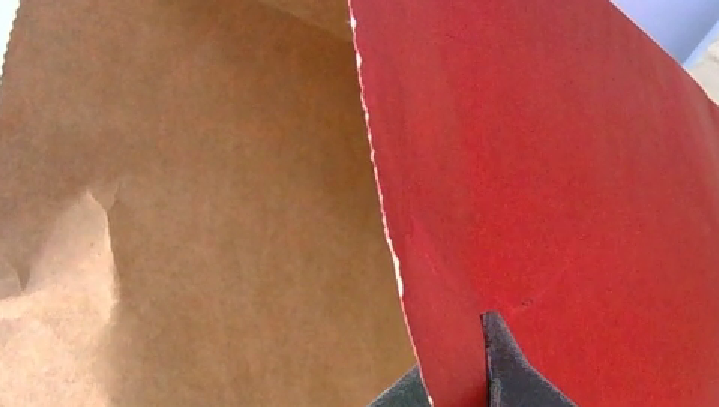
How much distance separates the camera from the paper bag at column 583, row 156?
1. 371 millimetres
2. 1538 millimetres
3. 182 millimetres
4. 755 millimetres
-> 3.
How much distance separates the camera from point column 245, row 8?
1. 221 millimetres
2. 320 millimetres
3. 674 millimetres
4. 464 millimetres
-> 1.
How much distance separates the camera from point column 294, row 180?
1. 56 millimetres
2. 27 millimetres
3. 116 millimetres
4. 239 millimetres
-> 4.
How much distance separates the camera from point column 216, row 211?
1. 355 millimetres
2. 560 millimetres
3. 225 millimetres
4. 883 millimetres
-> 3.
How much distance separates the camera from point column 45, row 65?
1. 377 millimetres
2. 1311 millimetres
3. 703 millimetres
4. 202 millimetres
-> 4.
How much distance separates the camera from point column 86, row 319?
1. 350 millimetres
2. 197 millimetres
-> 2.
